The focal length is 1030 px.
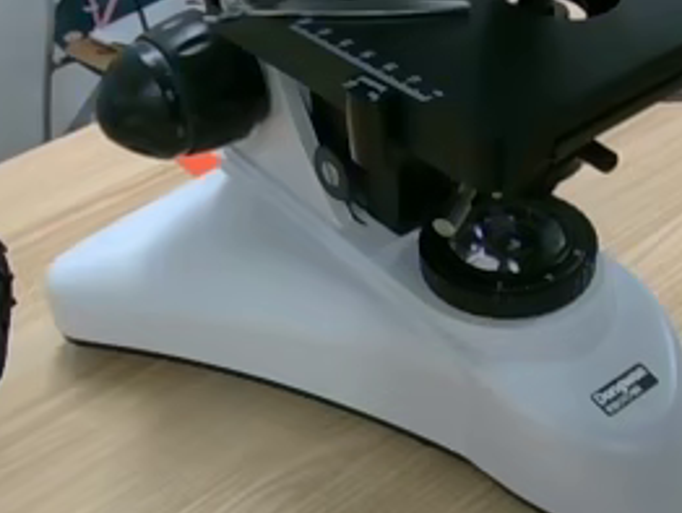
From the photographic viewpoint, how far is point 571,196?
1.745 feet

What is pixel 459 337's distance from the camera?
1.183 feet

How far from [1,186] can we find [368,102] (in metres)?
0.384

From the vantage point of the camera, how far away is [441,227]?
0.377 m

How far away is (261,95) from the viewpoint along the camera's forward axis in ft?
1.307

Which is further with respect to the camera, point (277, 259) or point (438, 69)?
point (277, 259)

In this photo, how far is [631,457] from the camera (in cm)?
33.9

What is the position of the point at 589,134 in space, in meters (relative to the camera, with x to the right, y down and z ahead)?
(0.064, -0.032, 0.266)

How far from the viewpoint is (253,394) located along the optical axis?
441 mm

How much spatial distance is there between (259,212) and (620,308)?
0.157 m

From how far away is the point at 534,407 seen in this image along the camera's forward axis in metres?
0.344

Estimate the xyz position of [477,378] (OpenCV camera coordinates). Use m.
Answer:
(0.047, 0.042, 0.354)

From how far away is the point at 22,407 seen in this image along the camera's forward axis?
0.449 metres

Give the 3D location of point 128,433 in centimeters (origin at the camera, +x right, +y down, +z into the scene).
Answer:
(-9.0, 7.5, 43.1)

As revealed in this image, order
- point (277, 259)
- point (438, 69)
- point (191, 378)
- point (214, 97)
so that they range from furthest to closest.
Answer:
point (191, 378)
point (277, 259)
point (214, 97)
point (438, 69)

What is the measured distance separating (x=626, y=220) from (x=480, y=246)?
0.565ft

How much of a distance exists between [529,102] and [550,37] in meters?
0.034

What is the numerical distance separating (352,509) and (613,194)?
23.3cm

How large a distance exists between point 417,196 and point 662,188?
0.207 metres

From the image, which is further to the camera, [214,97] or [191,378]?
[191,378]

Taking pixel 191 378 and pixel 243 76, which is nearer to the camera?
pixel 243 76

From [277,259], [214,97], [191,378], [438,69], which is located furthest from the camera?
[191,378]

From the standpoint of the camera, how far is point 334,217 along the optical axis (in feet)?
1.329
